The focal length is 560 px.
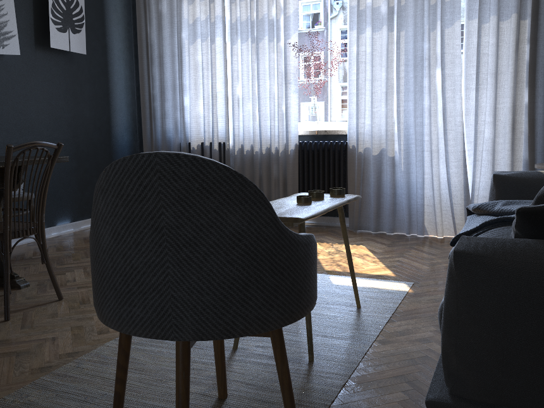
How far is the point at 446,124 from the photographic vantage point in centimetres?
423

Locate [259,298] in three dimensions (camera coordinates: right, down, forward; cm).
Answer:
(-3, 23, 136)

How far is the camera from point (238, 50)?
194 inches

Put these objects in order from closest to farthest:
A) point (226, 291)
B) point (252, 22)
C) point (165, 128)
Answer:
point (226, 291)
point (252, 22)
point (165, 128)

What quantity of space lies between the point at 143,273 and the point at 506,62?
357cm

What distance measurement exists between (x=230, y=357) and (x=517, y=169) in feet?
9.53

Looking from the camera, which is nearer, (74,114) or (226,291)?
(226,291)

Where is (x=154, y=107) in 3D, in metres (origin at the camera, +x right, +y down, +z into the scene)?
(-1.13, -0.93, 5.39)

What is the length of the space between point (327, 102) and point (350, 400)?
363 centimetres

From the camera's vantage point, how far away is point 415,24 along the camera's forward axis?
426 centimetres

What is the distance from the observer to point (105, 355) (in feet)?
7.07

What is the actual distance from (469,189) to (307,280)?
3.13 m

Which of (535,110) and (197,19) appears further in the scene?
(197,19)

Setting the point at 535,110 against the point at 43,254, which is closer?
the point at 43,254

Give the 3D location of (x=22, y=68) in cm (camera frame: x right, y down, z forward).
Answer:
(-193, -105, 434)

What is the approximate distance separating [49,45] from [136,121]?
4.12ft

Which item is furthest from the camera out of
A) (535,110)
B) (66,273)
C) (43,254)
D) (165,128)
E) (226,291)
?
(165,128)

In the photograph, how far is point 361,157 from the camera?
14.9 ft

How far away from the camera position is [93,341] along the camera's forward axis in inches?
90.5

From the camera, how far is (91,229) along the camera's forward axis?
4.73 feet

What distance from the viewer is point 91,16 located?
5.01 m

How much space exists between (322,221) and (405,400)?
3246 millimetres

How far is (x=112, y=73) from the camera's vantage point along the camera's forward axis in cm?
530
